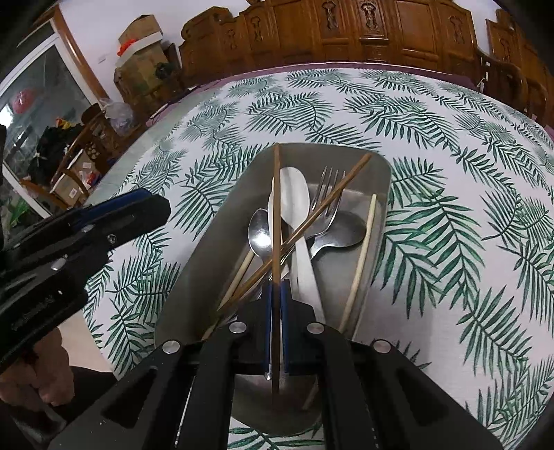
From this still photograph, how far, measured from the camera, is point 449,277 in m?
0.130

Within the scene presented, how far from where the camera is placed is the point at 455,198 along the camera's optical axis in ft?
0.535

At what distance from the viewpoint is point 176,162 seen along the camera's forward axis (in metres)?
0.368

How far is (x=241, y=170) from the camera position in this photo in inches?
11.05

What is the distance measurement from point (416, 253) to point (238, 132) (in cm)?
33.7

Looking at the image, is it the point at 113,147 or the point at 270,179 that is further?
the point at 113,147

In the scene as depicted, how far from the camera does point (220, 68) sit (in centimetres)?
120.0

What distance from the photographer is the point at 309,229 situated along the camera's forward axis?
169 mm

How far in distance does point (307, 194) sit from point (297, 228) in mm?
34

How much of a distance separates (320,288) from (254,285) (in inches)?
2.13

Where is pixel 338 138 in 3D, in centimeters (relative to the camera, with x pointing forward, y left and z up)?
(26.2, -8.5, 13.0)

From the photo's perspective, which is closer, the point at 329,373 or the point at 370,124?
the point at 329,373

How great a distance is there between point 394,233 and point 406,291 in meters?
0.054

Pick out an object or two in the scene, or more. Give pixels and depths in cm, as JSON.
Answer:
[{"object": "metal tray", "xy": [208, 256], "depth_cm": 16.2}, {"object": "fork", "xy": [319, 226], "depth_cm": 16.9}, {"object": "dark brown chopstick", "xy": [276, 215], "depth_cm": 15.5}, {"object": "white spoon", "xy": [294, 201], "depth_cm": 18.2}]

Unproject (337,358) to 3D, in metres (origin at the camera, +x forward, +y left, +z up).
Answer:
(0.062, -0.021, -0.043)

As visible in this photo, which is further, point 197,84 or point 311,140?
point 197,84

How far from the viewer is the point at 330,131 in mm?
276

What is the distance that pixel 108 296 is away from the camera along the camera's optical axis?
231 millimetres
